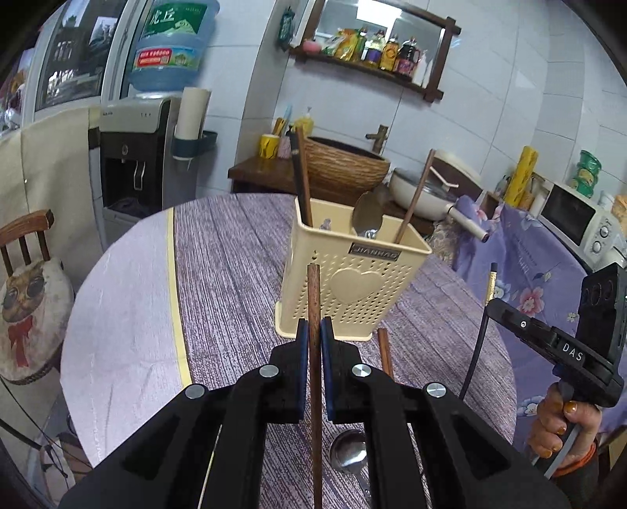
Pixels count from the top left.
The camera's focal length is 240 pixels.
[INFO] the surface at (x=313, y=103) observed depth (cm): 100
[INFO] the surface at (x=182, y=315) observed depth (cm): 26
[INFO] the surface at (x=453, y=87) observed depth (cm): 83
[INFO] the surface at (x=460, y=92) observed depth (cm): 84
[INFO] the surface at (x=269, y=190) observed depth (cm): 84
